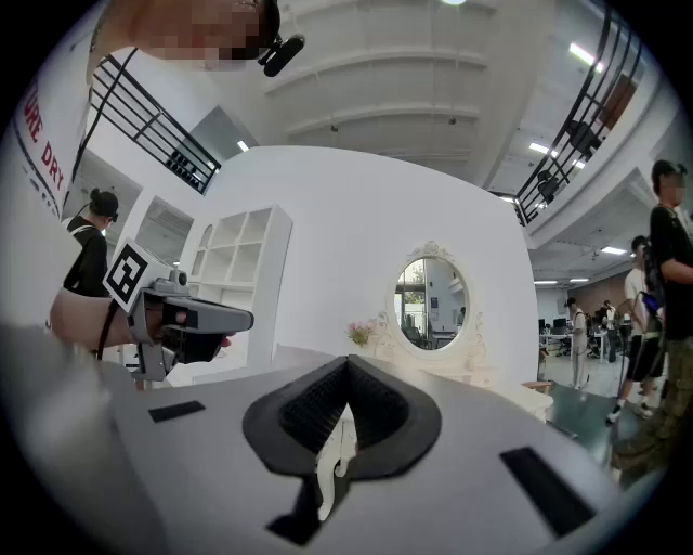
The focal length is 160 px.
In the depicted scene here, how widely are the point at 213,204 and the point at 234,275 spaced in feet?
5.99

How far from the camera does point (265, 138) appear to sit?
3.47 m

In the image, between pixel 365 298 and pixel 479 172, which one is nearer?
pixel 365 298

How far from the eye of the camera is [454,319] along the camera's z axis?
89.6 cm

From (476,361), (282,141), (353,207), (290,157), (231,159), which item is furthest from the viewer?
(282,141)

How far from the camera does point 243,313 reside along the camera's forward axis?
0.574 ft

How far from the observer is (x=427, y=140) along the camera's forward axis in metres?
3.22

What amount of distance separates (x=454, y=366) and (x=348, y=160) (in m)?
1.93

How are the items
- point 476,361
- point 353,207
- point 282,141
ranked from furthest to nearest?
point 282,141
point 353,207
point 476,361

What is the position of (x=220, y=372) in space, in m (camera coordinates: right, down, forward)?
(-0.698, 0.529, 0.689)

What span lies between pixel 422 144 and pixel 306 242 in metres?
4.35

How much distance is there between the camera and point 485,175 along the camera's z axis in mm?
3294

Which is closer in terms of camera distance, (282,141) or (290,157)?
(290,157)

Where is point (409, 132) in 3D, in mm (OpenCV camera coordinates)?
(1552, -3574, 3175)

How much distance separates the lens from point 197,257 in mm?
1317

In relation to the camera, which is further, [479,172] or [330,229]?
[479,172]

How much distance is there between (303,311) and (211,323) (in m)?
1.04

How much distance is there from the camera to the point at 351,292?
1082 millimetres

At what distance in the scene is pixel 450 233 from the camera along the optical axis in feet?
3.30

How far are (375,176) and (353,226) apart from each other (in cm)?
55.3

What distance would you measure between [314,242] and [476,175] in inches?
200.92

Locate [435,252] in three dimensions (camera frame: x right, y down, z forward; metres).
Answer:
(0.570, -0.155, 0.980)

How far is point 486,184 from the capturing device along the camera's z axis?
346.6cm
